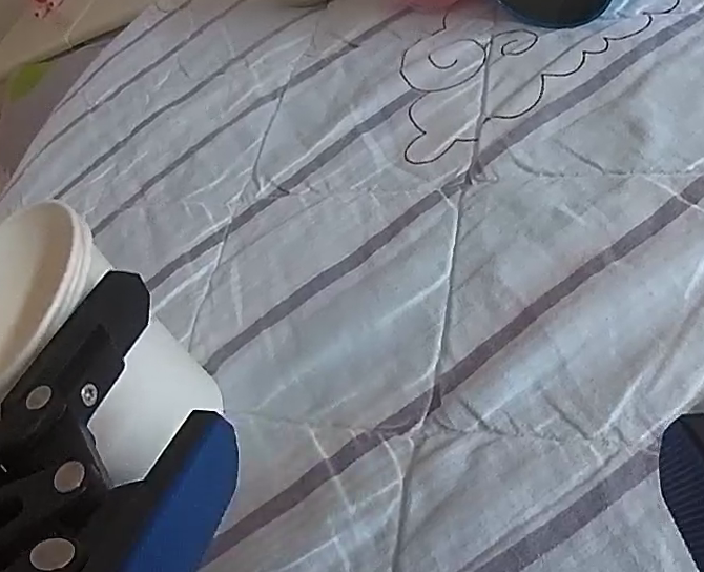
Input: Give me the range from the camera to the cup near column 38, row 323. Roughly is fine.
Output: about 6 inches
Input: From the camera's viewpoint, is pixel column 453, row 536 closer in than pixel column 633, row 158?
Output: yes
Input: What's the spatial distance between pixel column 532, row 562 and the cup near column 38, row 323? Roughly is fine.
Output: about 6 inches
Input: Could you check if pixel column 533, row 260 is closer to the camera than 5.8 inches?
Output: no
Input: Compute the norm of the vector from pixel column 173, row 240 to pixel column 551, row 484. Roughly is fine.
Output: about 8 inches
